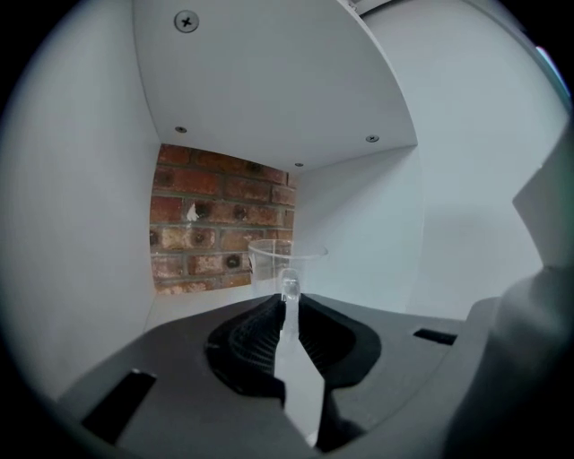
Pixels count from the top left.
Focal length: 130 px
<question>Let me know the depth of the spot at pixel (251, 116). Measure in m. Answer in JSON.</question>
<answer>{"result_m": 0.114}</answer>
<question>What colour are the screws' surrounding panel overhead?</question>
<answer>White or pale grey</answer>
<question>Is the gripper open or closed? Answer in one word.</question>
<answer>Closed</answer>
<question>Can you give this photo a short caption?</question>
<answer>Gripper with a clear cup inside a white cubby</answer>
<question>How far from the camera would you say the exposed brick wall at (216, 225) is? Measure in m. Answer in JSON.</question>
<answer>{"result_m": 0.278}</answer>
